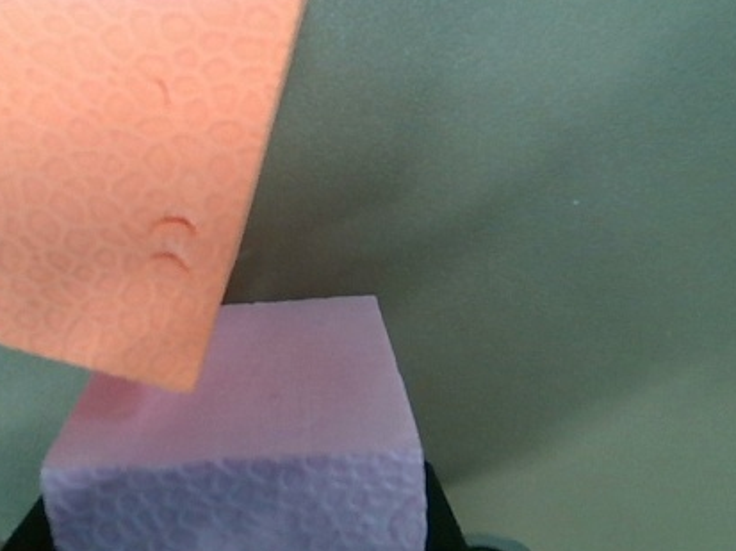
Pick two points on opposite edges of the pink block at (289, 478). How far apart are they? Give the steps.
Real span: about 6.0 cm
Opposite edges: (43, 482), (423, 476)
Span in pixels = sqrt((423 - 43)^2 + (482 - 476)^2) = 380 px
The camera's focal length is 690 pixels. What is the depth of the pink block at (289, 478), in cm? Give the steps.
Depth = focal length * real span / span in pixels = 690 * 6.0 / 380 = 10.9 cm
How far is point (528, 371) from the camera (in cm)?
16.5
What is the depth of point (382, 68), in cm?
14.5
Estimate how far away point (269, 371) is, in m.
0.13
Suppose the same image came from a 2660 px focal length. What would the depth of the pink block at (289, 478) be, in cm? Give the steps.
Depth = focal length * real span / span in pixels = 2660 * 6.0 / 380 = 42.0 cm
